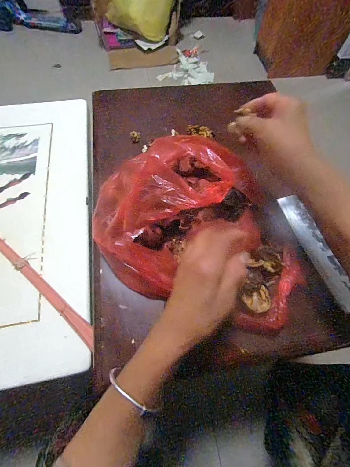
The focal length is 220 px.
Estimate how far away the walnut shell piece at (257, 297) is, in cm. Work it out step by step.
Edge pixels: (241, 299), (270, 299)
Real size: about 4.0 cm
Size in pixels = 270 - 241 = 29 px
Depth = focal length * real size / size in pixels = 220 * 4.0 / 29 = 30.3 cm
